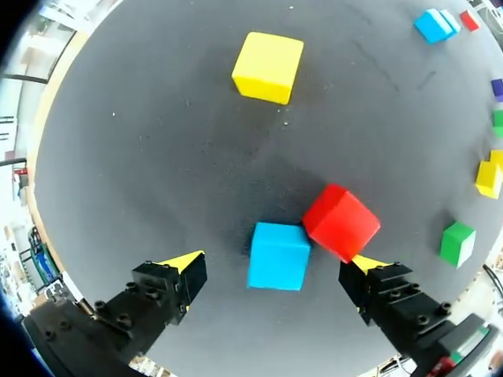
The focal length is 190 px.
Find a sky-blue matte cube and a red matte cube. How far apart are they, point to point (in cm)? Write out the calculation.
Sky-blue matte cube: pixel (280, 255), depth: about 9.0 cm
Red matte cube: pixel (341, 222), depth: about 8.8 cm
Offset across the image: about 3.6 cm
Depth offset = 9.0 - 8.8 = 0.2 cm
Straight-line distance = sqrt(offset across the image^2 + depth offset^2) = sqrt(3.6^2 + 0.2^2) = 3.6 cm
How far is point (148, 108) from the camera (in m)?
0.107
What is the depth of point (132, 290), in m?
0.052
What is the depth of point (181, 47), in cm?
10.0
